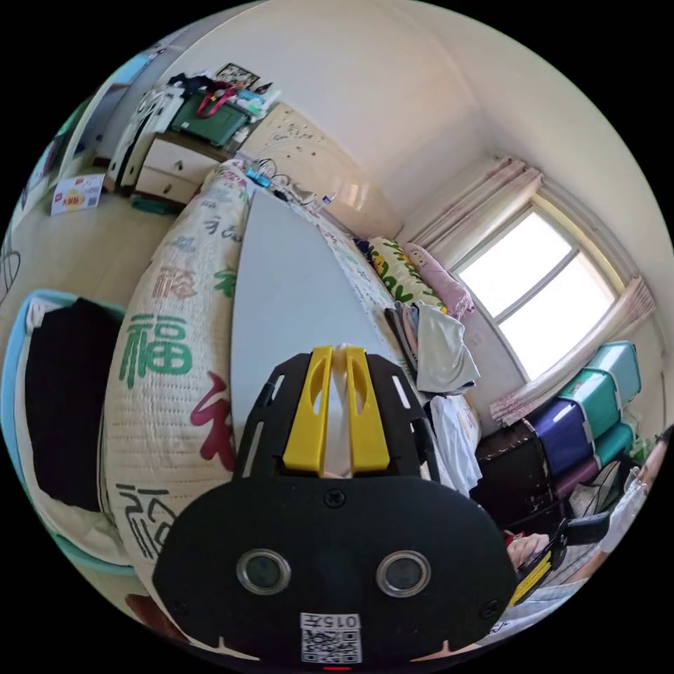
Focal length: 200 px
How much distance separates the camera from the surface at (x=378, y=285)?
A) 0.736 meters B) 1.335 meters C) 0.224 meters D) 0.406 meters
B)
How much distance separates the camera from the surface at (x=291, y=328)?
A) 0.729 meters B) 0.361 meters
B)
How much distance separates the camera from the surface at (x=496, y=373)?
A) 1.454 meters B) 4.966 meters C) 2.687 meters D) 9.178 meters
A)
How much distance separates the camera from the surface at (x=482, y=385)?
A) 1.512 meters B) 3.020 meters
A)
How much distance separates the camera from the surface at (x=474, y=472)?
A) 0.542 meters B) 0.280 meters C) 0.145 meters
A)
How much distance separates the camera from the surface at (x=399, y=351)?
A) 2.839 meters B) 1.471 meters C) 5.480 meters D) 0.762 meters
D)
